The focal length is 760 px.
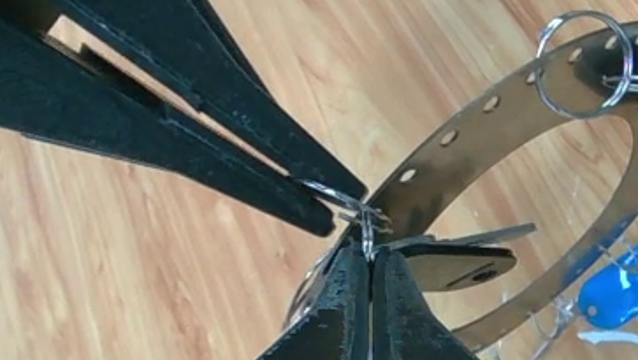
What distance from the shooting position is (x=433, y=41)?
382 mm

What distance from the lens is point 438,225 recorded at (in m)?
0.369

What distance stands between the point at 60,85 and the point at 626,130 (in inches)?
9.81

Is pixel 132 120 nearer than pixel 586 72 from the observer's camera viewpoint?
Yes

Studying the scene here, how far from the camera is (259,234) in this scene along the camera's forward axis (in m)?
0.468

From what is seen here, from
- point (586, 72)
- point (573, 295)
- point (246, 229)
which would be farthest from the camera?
point (246, 229)

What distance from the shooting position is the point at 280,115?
14.2 centimetres

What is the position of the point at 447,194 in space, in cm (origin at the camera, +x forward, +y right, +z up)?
(16.9, 2.9, -0.3)

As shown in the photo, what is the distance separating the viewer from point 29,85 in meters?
0.119

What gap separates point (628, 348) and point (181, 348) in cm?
31.0

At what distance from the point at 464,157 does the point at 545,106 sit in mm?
21

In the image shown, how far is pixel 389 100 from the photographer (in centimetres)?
40.0

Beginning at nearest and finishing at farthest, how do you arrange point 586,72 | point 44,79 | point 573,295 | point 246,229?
1. point 44,79
2. point 586,72
3. point 573,295
4. point 246,229

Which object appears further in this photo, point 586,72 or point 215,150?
point 586,72

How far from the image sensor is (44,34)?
4.81 inches

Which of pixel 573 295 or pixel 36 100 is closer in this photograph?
pixel 36 100

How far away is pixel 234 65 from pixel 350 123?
11.30 inches

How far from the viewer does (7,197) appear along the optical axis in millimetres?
723

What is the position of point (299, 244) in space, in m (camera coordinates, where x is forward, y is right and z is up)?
(0.442, -0.010, -0.037)

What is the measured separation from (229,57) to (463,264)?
3.03 inches

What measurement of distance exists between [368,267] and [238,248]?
356 mm

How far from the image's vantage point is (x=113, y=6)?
12.0 cm

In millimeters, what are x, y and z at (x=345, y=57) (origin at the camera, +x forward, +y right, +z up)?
(425, 16, 69)
